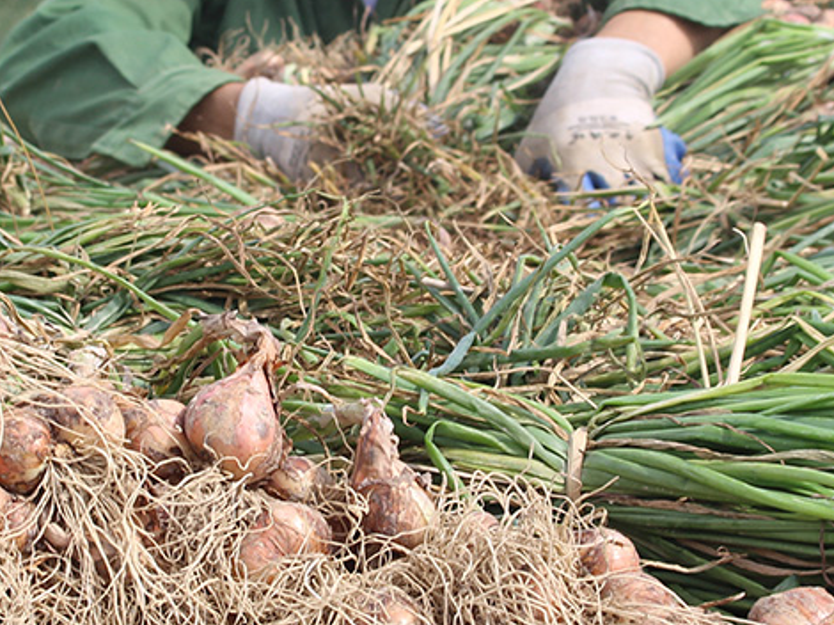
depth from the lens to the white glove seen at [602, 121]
113.7 cm
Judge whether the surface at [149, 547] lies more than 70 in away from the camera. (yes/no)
no
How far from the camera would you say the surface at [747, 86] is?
130.0 cm
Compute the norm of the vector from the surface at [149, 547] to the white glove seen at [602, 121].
47.0 cm
